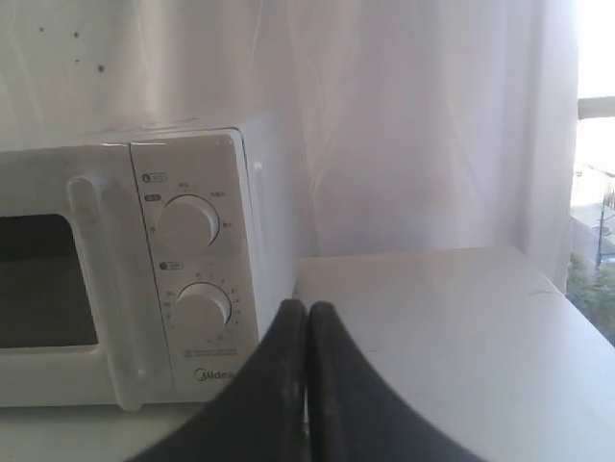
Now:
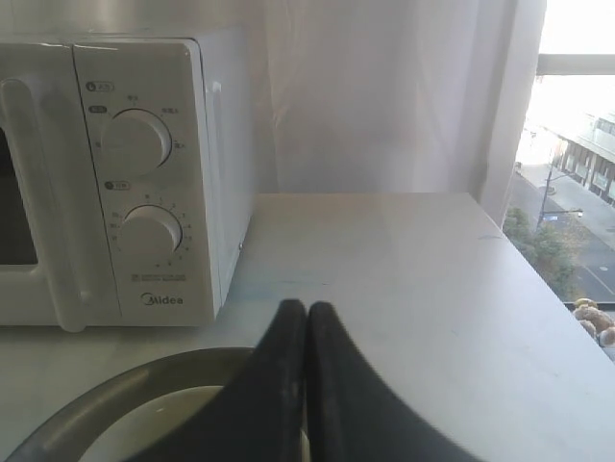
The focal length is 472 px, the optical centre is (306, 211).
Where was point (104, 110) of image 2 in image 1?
[158, 198]
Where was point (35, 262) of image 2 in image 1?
[95, 342]
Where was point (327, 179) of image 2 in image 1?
[368, 240]
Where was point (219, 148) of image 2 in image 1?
[263, 222]
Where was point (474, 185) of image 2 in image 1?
[519, 237]
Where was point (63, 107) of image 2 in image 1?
[122, 198]
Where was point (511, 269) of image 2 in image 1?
[568, 325]
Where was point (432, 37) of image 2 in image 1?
[461, 97]
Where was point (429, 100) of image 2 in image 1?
[463, 157]
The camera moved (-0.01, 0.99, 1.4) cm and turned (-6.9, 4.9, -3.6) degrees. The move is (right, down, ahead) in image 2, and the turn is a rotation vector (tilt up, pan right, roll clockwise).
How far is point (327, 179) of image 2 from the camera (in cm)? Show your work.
Same point in image 1: (368, 240)
Lens distortion: small
Without the rotation = (368, 240) rotated by (6.9, -4.9, 3.6) degrees = (327, 186)
Parallax in y = 186 − 179 = 7 px, too small to triangulate
Estimated depth ≈ 82.0 cm
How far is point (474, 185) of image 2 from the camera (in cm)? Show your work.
Same point in image 1: (519, 237)
Lens distortion: small
Without the rotation = (519, 237) rotated by (6.9, -4.9, 3.6) degrees = (472, 192)
Parallax in y = 192 − 185 = 7 px, too small to triangulate
Estimated depth ≈ 82.1 cm
